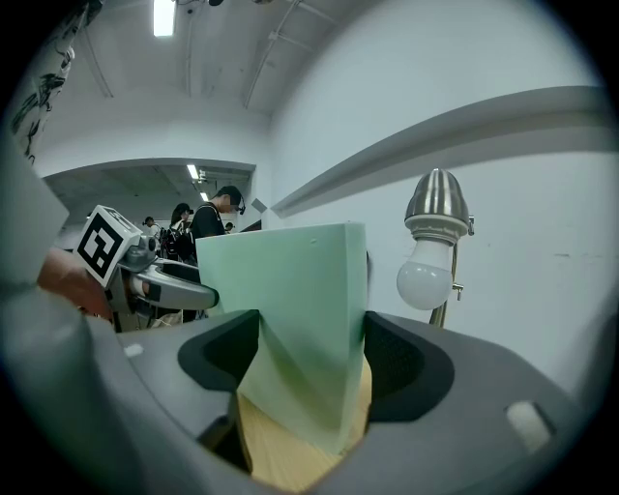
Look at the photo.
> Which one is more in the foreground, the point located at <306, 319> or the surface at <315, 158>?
It looks like the point located at <306, 319> is nearer.
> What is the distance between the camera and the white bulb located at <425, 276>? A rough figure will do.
Estimated at 0.09 m.
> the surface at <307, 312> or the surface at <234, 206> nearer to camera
The surface at <307, 312> is the nearer one.
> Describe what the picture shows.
A gripper holds a pale green, flat-sided object in a white-walled room, with a metal lamp on the right and people standing in the background on the left.
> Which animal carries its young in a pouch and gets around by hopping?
A kangaroo carries its young in a pouch and hops to get around.
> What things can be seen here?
There is a pale green object between gripper jaws, a lamp with a round bulb, a black-and-white marker cube, ceiling lights and some people in the background.
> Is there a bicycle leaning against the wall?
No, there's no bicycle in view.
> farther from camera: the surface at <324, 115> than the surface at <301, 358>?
yes
